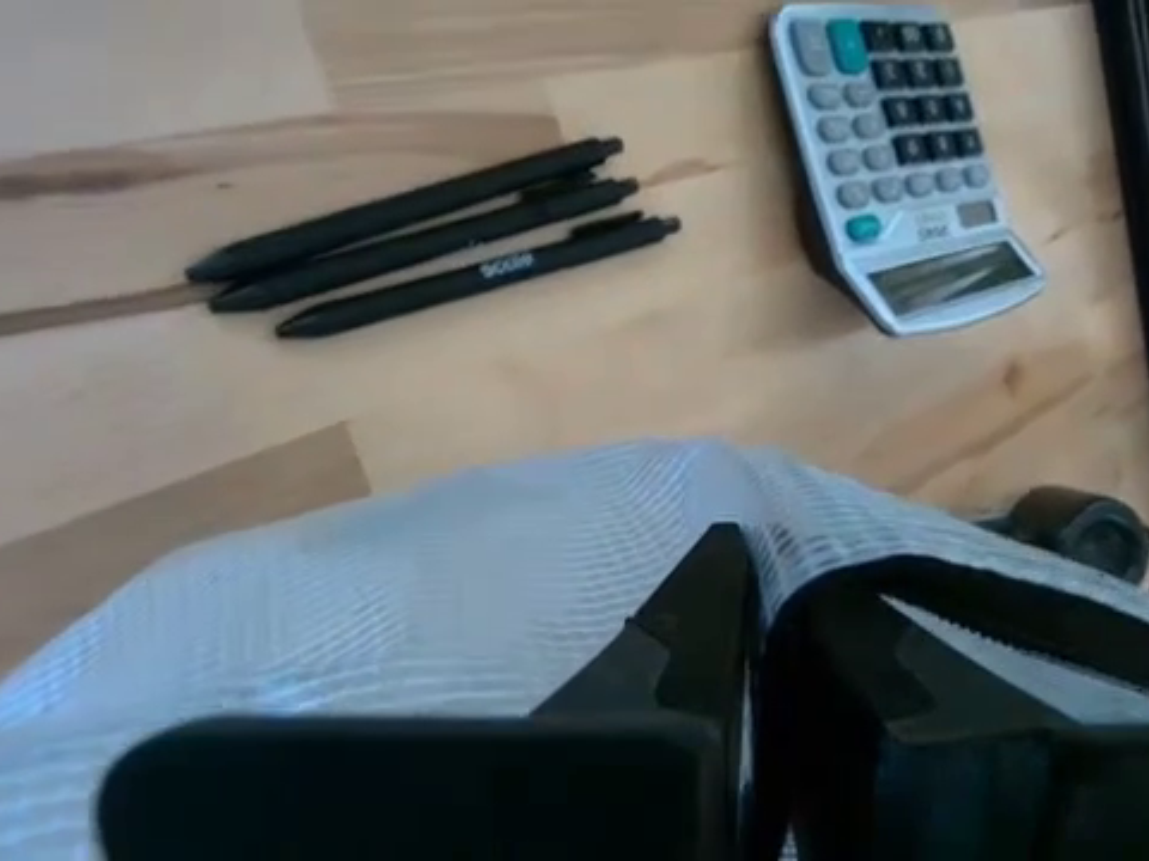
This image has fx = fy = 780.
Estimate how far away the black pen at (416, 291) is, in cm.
26.6
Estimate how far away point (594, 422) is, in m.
0.280
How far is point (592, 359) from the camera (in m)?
0.278
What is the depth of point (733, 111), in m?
0.311
